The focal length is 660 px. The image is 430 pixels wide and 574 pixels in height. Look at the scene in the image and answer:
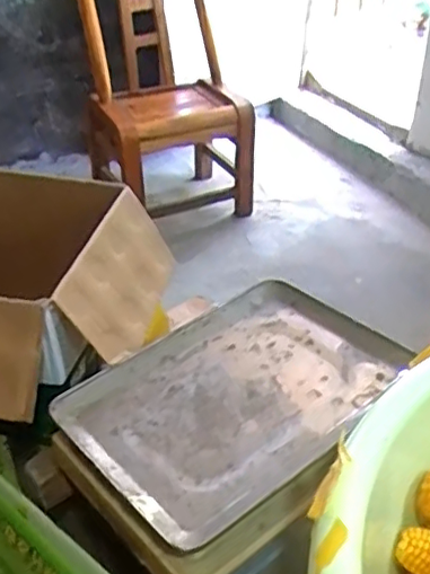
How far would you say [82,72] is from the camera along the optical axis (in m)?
2.100

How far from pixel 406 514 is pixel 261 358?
0.228m

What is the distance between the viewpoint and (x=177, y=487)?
1.916ft

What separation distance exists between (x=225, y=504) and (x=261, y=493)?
0.033 metres

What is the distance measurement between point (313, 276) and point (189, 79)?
607 millimetres

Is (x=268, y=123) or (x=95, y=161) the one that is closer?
(x=95, y=161)

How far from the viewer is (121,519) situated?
23.68 inches

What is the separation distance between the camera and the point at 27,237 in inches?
38.25

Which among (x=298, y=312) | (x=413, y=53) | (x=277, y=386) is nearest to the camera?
(x=277, y=386)

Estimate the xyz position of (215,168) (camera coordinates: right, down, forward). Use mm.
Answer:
(-1, -346, 1970)

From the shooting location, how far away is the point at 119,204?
0.815 m

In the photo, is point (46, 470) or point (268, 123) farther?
point (268, 123)

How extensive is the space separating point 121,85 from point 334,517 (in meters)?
1.458

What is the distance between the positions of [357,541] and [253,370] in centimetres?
29.1

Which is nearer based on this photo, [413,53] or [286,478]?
[286,478]

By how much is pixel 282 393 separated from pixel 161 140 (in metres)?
1.099

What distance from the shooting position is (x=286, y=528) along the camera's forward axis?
573 millimetres

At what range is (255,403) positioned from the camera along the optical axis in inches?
26.19

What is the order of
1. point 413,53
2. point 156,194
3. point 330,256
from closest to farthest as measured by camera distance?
point 330,256, point 156,194, point 413,53

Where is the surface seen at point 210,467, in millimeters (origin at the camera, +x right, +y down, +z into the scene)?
(-4, 166, 602)

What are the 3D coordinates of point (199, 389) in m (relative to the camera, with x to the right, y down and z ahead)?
(-0.017, 0.108, 0.691)

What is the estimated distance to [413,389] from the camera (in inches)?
21.15

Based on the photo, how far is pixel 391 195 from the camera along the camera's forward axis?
1.910 meters
